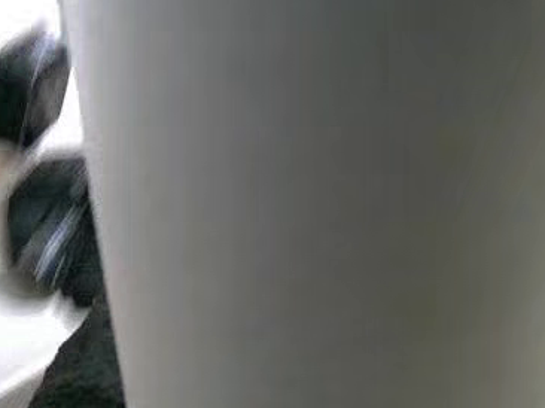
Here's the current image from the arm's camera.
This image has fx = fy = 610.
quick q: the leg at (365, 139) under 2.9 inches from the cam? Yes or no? Yes
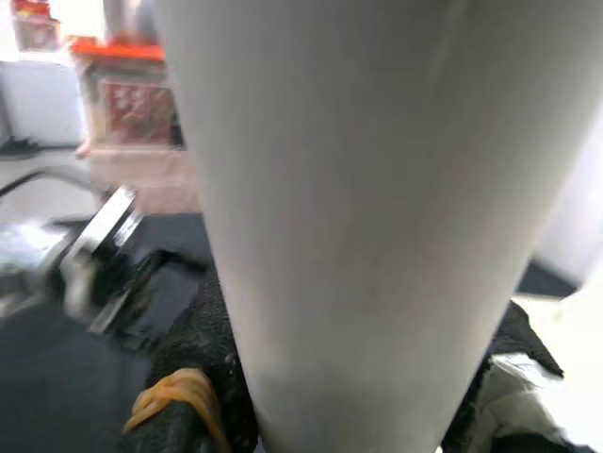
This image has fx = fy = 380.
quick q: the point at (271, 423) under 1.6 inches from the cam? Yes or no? No
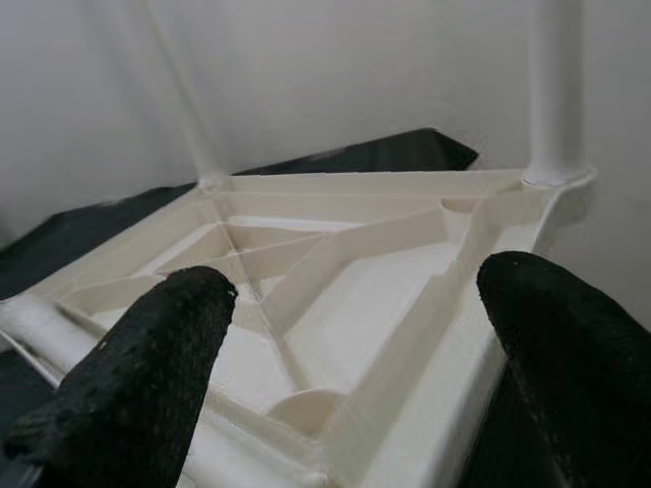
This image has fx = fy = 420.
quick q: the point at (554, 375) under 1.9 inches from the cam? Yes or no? No
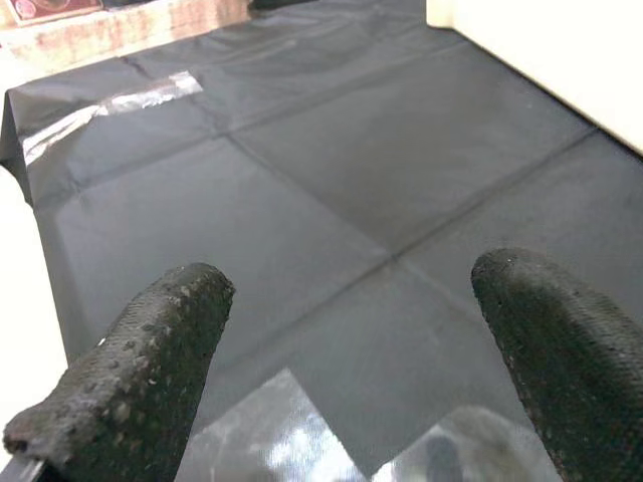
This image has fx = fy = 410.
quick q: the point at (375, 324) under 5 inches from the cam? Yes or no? No
